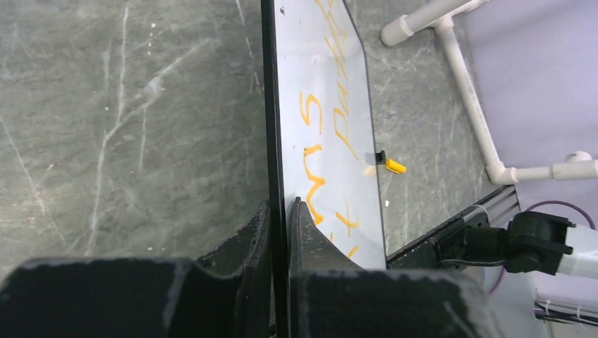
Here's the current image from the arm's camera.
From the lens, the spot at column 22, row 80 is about 0.227 meters away.
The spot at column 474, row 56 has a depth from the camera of 0.733 meters.
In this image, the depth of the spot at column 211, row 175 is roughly 0.304 meters.
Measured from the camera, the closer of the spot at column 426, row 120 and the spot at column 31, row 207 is the spot at column 31, row 207.
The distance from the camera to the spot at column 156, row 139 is 0.277 meters.
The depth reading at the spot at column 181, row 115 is 0.293 meters.
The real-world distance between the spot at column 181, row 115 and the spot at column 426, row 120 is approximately 0.430 meters.
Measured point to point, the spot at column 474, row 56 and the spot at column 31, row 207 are 0.863 meters apart.
